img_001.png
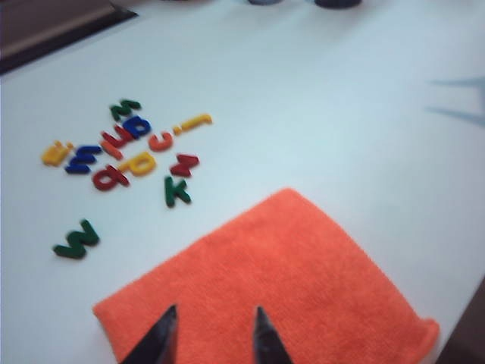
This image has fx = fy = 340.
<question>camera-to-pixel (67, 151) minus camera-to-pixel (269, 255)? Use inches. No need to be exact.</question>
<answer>It's 5 inches deeper.</answer>
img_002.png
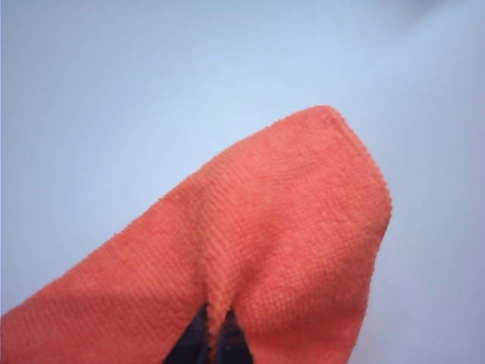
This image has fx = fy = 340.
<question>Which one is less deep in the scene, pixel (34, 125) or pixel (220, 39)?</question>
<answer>Pixel (34, 125) is nearer the lens.</answer>
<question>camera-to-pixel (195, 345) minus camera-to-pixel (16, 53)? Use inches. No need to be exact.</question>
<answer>Close to -9 inches.</answer>
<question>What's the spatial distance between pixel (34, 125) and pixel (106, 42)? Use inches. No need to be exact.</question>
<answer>4 inches</answer>
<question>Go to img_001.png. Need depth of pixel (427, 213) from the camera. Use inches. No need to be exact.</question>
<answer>Approximately 10 inches.</answer>
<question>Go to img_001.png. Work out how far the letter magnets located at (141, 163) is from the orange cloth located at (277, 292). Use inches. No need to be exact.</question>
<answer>It comes to 7 inches.</answer>
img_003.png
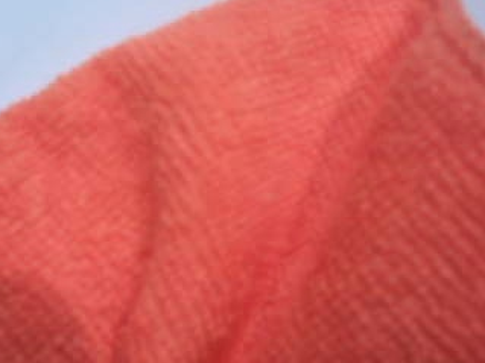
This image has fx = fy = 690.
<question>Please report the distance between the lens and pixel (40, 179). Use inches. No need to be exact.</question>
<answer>About 4 inches.</answer>
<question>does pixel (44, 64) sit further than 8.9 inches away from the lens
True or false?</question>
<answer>false</answer>
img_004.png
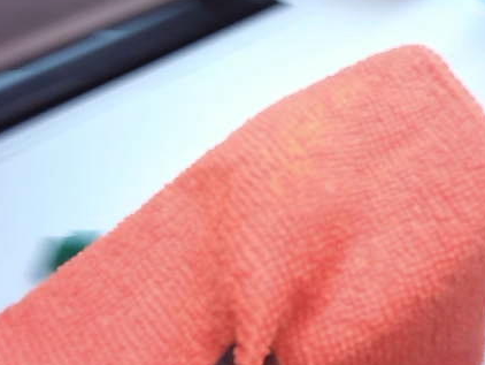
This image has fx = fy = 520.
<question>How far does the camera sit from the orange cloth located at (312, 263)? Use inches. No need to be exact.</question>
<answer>Roughly 4 inches from the viewpoint.</answer>
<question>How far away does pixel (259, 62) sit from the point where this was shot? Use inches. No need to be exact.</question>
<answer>15 inches or so.</answer>
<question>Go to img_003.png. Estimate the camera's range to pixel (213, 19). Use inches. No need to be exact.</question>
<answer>Approximately 5 inches.</answer>
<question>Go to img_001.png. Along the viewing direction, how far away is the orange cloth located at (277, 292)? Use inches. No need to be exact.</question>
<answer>The depth is 8 inches.</answer>
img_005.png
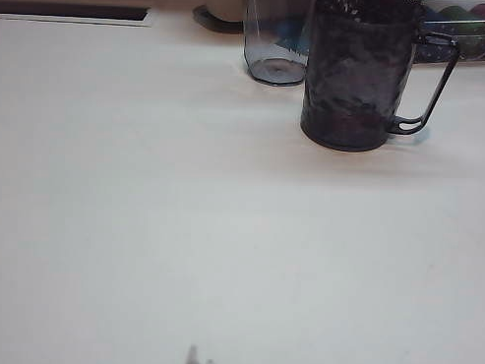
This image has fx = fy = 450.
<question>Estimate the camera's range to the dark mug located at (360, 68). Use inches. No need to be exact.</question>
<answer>Somewhere near 12 inches.</answer>
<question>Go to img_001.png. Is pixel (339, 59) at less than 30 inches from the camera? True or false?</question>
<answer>true</answer>
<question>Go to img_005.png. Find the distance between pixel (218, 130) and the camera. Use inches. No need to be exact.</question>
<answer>It's about 15 inches away.</answer>
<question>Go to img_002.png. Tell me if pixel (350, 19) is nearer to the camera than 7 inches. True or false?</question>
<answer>false</answer>
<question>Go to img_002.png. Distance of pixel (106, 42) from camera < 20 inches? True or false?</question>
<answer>true</answer>
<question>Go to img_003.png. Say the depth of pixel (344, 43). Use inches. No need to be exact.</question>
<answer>Around 5 inches.</answer>
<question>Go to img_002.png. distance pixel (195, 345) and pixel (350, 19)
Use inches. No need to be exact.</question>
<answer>Estimated: 15 inches.</answer>
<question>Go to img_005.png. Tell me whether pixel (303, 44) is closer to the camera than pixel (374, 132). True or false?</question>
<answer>false</answer>
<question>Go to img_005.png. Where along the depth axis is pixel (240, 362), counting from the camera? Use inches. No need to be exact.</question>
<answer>Its depth is about 8 inches.</answer>
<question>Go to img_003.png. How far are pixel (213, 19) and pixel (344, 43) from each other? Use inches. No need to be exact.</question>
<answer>About 1 inch.</answer>
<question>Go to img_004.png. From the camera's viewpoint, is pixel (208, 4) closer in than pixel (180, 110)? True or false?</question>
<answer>false</answer>
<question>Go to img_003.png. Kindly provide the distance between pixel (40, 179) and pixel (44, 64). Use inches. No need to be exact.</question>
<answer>The distance is about 1 inch.</answer>
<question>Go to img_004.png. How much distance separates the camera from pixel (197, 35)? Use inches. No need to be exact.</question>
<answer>Roughly 15 inches from the viewpoint.</answer>
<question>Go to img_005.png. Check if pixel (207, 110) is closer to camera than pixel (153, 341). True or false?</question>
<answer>false</answer>
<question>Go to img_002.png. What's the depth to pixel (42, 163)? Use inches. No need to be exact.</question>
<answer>The camera is 10 inches from pixel (42, 163).</answer>
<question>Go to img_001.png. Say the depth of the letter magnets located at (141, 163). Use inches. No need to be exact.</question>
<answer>That's 13 inches.</answer>
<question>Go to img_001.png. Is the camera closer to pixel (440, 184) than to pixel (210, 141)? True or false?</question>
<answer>true</answer>
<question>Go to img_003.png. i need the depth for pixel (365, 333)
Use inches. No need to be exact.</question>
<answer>Roughly 4 inches.</answer>
